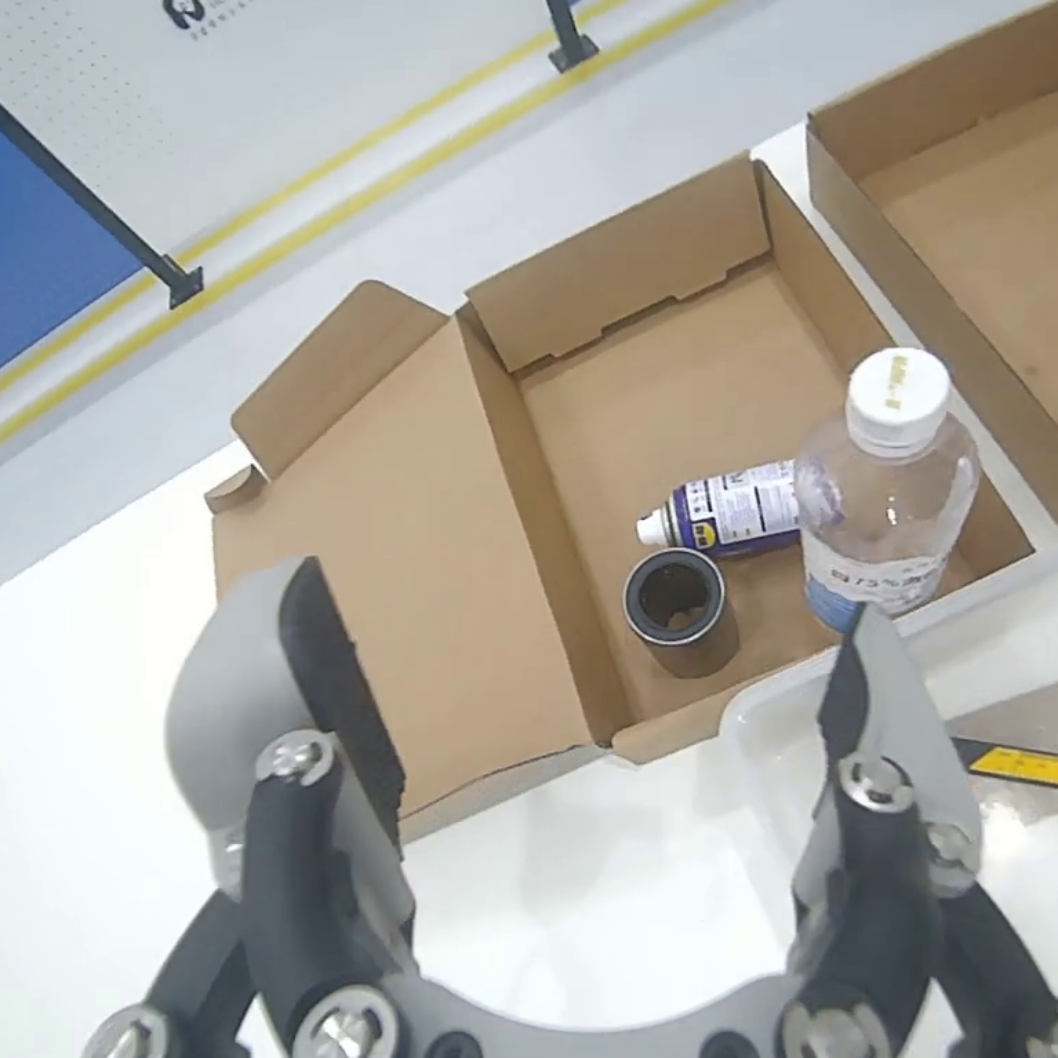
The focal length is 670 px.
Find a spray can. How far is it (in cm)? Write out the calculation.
Location: (730, 515)
Endpoints: (710, 478), (728, 556)
Size in pixels = sqrt((728 - 710)^2 + (556 - 478)^2) = 80 px
Real size: about 4.4 cm
Depth = focal length * real size / size in pixels = 670 * 4.4 / 80 = 36.9 cm
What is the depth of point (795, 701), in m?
0.28
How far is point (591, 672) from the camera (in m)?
0.35
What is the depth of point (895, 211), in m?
0.44
